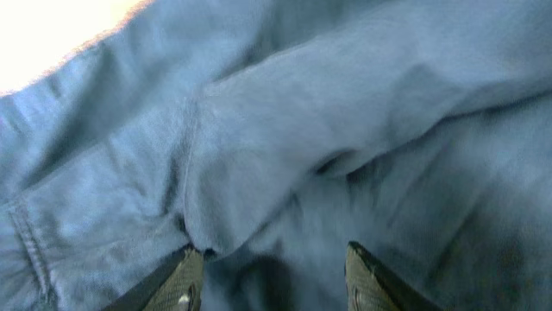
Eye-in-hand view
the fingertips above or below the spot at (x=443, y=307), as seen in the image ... above
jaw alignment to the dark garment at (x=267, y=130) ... 0.1 in to the left, 1.3 in up
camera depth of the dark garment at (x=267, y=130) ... 4.4 in
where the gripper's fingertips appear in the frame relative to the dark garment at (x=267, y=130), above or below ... below
